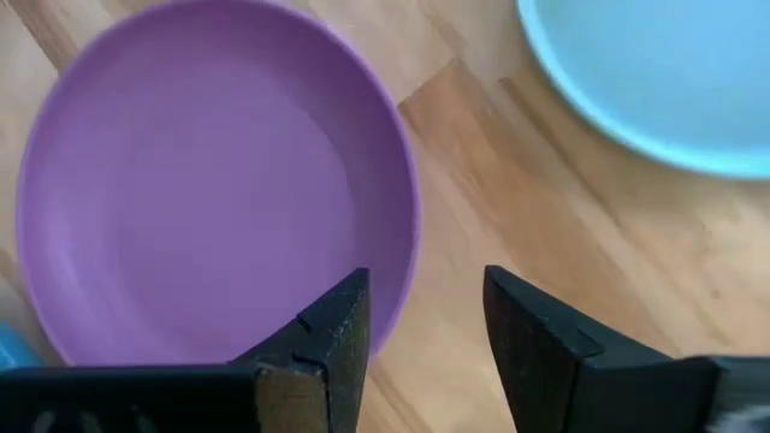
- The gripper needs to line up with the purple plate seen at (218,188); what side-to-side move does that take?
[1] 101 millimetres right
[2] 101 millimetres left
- 2
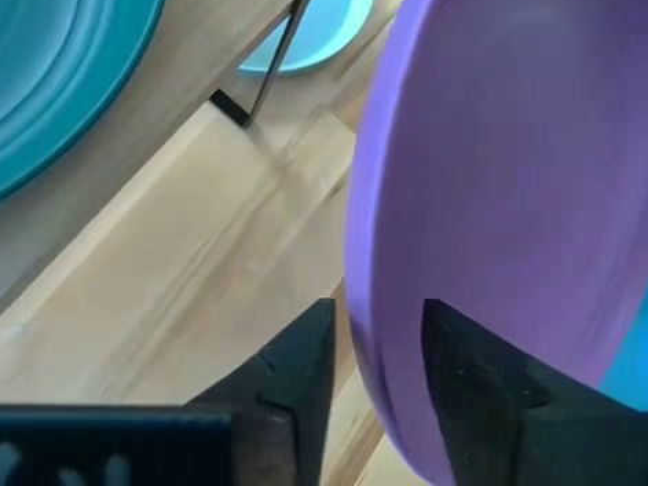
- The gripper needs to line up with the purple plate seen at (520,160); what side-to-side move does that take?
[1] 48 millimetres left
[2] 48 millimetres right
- 2
